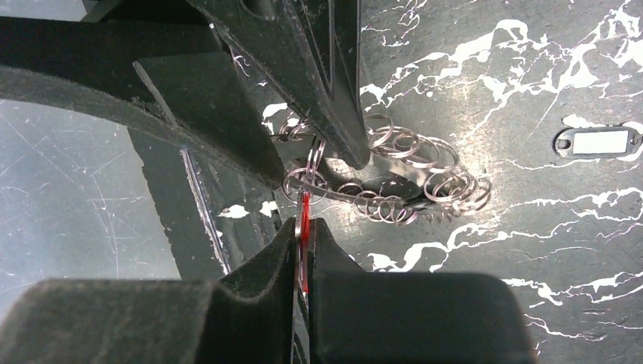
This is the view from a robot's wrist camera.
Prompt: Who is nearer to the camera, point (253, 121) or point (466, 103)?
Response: point (253, 121)

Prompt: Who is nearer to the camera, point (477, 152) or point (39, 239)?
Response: point (477, 152)

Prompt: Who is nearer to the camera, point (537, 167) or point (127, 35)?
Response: point (127, 35)

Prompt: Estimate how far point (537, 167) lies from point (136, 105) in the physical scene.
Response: 25.5 cm

